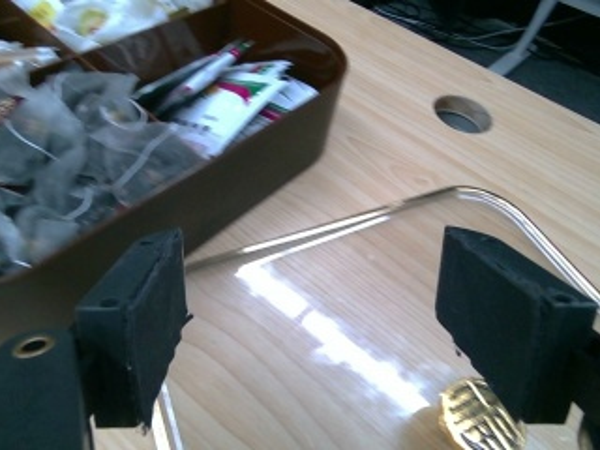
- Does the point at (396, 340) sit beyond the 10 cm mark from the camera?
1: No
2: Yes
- 2
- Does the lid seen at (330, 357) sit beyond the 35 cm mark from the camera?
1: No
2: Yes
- 1
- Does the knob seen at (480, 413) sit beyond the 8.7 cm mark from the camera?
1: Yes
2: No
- 1
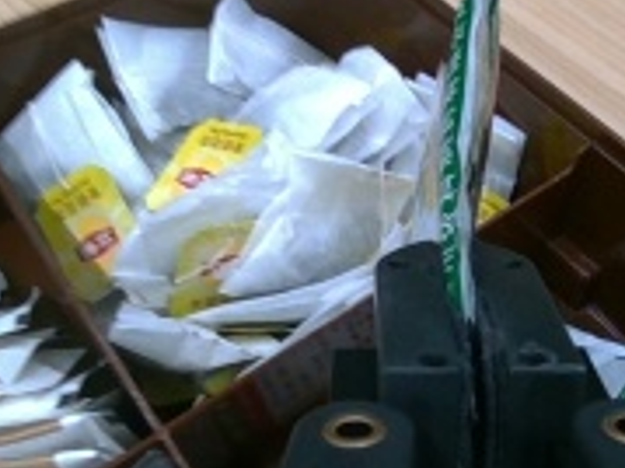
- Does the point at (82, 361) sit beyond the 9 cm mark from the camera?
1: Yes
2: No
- 1
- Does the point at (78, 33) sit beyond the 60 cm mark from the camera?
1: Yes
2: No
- 2
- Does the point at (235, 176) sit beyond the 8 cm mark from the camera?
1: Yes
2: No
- 1
